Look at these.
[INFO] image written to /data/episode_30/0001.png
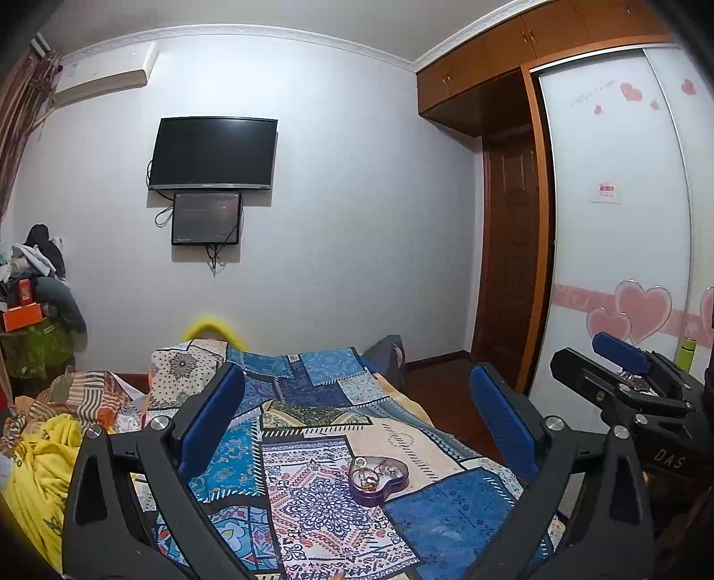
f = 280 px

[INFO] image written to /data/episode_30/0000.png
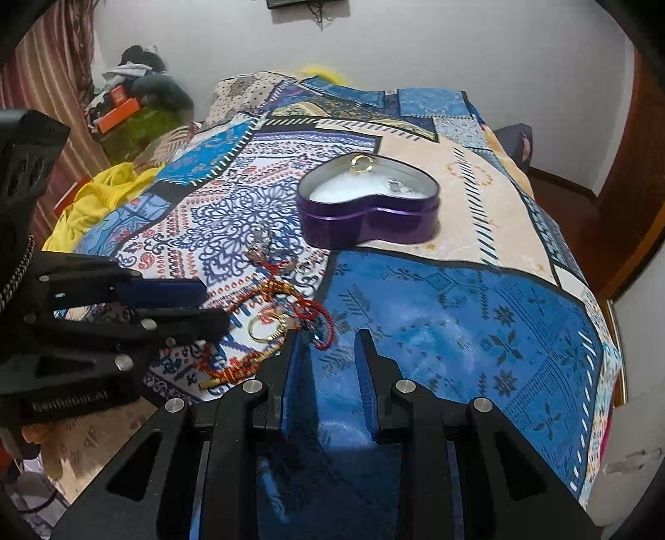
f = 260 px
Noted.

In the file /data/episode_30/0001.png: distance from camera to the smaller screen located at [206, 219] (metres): 1.27
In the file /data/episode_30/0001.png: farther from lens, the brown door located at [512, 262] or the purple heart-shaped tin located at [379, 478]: brown door
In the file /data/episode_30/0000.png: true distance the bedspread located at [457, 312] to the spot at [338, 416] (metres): 0.08
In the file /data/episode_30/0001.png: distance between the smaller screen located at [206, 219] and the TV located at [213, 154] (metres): 0.37
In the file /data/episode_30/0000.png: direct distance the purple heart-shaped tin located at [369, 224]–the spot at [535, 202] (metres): 0.22
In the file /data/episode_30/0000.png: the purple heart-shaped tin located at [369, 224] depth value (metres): 0.16
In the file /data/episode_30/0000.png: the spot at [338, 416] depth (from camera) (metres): 0.10
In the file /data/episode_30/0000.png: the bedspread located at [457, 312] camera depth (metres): 0.12
